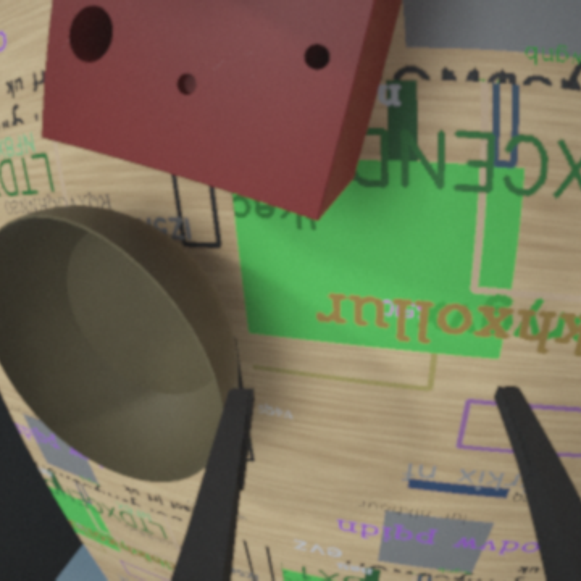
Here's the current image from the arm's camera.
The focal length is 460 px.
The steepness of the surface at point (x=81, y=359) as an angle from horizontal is 54 deg.
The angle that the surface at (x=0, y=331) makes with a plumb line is 6 deg.
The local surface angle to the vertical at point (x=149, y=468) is 5 deg.
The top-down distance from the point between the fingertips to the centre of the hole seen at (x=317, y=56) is 3 inches.
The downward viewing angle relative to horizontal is 58 deg.
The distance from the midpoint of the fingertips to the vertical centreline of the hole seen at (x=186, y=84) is 4 inches.
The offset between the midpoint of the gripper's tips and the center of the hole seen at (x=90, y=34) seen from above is 5 inches.
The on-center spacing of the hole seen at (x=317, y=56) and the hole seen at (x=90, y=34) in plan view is 3 inches.
